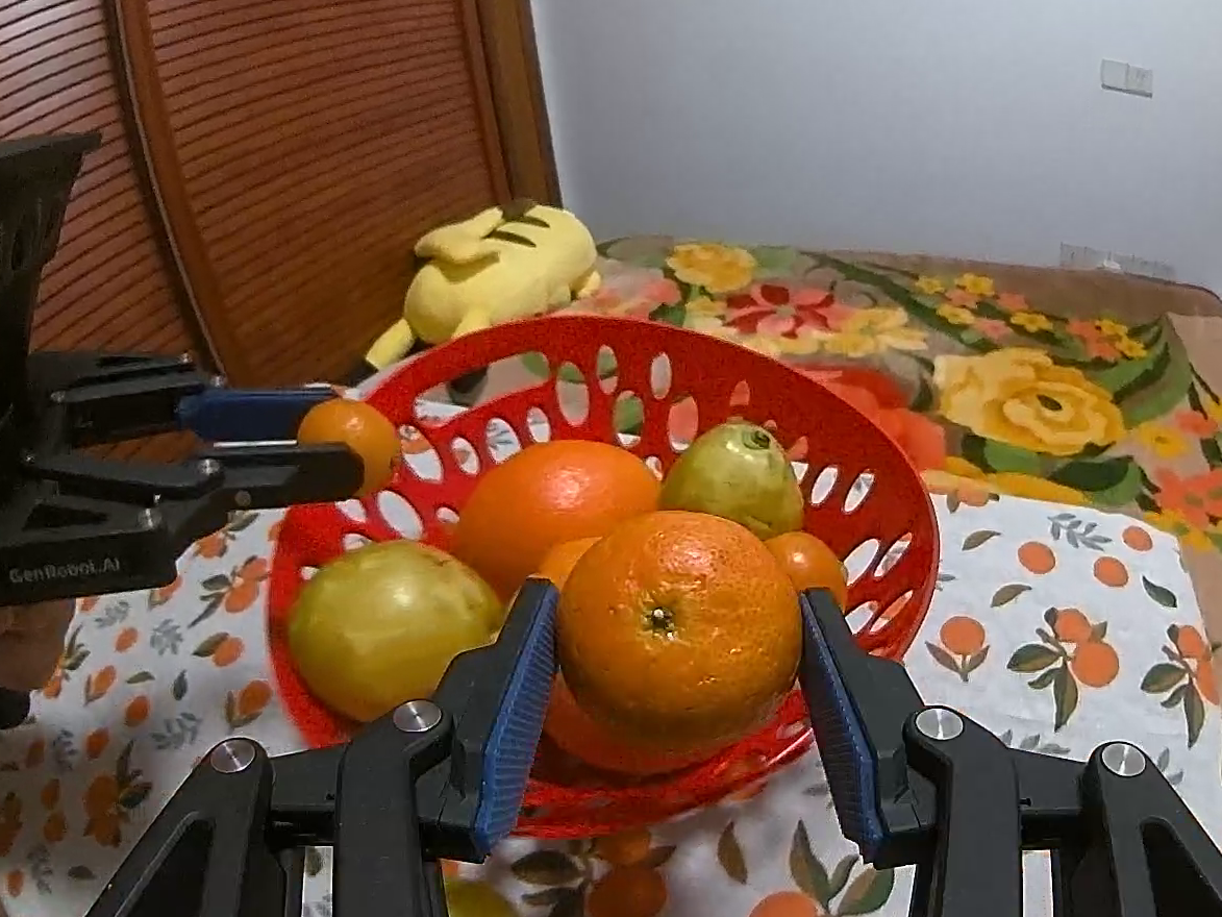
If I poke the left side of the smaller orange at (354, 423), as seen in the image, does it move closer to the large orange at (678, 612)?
Yes.
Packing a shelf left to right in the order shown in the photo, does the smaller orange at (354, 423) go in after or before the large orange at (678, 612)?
Before.
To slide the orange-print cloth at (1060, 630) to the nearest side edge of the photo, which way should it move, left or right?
Right.
